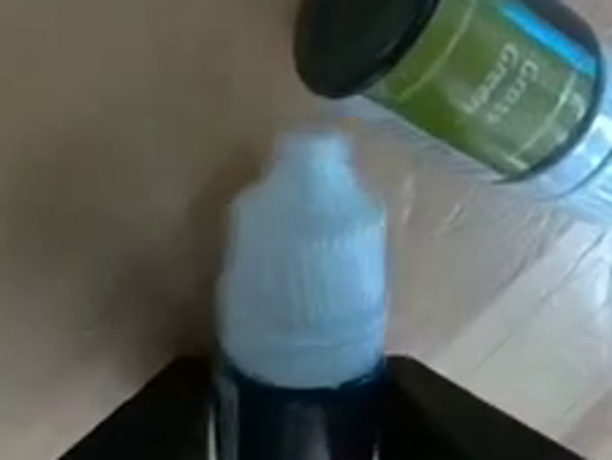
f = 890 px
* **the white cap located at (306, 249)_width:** 1.6 cm
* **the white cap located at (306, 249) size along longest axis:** 2.6 cm
